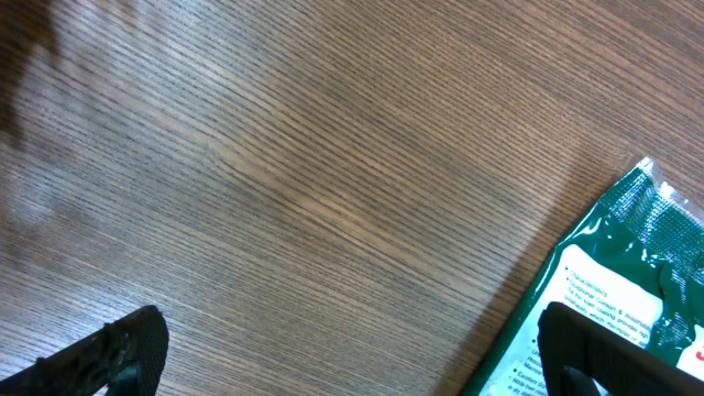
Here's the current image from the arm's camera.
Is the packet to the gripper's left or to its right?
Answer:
Measured against the claw, the packet lies right.
